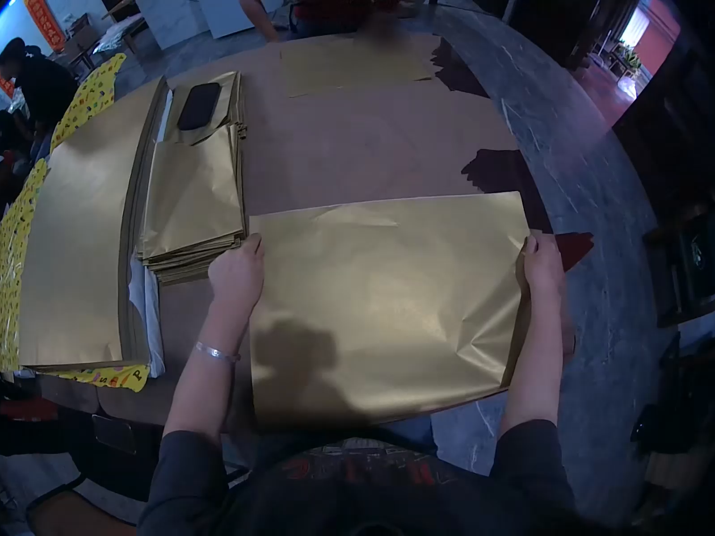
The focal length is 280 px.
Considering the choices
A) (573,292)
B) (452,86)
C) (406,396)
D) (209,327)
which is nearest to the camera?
(209,327)

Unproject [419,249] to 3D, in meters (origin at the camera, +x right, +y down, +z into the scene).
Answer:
(0.098, -0.029, 0.430)

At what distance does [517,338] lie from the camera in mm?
375

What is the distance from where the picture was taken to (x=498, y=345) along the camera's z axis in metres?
0.385

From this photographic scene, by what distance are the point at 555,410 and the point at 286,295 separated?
0.429 meters

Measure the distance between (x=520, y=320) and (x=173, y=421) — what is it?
1.697ft

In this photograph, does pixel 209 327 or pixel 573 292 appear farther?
pixel 573 292

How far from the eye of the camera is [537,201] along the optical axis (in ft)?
1.530

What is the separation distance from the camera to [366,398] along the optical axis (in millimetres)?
349

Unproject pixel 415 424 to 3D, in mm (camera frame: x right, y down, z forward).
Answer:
(107, 273, 420)

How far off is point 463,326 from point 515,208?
0.250 m

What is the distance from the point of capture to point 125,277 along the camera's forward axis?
1.024ft

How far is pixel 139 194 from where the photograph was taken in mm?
379

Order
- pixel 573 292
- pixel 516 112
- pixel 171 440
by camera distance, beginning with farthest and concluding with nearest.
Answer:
pixel 516 112 > pixel 573 292 > pixel 171 440

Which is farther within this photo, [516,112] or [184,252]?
[516,112]

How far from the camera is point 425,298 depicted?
0.409 m

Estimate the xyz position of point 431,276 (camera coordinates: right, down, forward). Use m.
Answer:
(0.117, 0.013, 0.420)

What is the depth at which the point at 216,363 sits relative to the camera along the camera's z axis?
0.988 feet

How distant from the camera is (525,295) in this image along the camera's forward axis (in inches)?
15.42

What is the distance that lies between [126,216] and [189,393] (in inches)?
12.38

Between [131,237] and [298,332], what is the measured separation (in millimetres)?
331

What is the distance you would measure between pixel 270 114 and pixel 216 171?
188 millimetres
